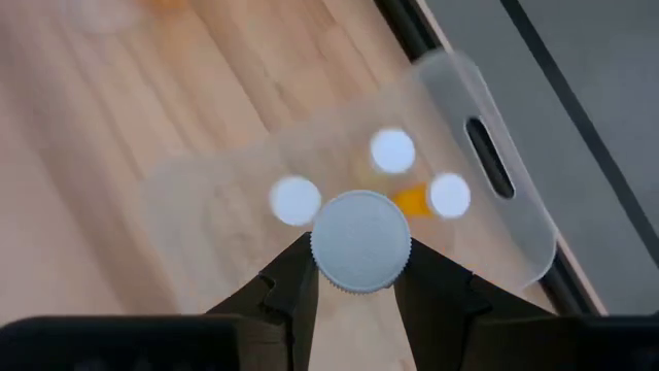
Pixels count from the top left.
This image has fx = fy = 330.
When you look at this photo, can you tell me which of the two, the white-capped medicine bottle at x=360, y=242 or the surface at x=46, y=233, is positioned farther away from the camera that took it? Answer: The surface at x=46, y=233 is the more distant one.
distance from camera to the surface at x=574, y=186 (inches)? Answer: It's about 45.0 inches away.
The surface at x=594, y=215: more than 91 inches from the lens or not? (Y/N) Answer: N
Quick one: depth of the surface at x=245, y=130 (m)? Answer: The surface at x=245, y=130 sits about 0.250 metres away.
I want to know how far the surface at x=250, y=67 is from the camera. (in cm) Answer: It's about 25.6 centimetres away.
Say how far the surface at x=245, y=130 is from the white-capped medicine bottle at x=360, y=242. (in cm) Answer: Around 18.9 centimetres, point to point.
